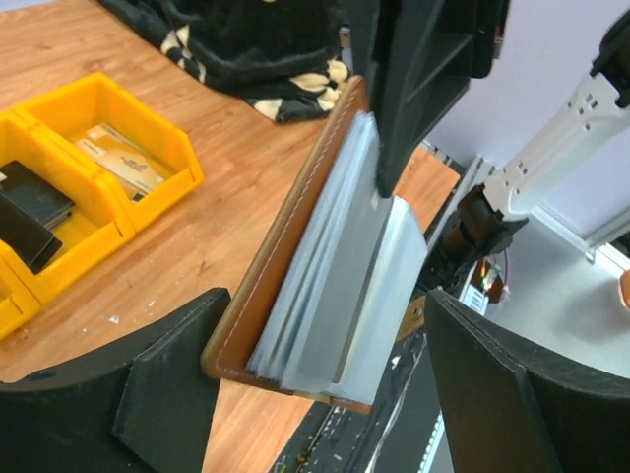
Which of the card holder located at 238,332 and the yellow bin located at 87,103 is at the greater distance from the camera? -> yellow bin
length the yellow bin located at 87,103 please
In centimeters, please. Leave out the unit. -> 18.6
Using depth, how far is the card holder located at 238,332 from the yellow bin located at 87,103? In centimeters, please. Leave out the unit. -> 53.6
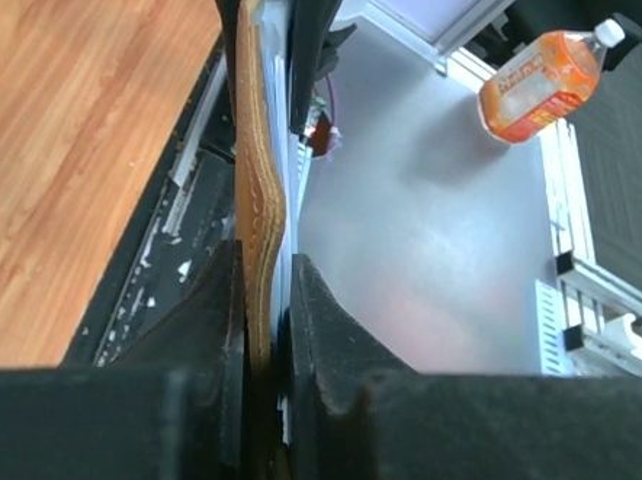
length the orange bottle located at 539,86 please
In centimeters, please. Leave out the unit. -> 20.8
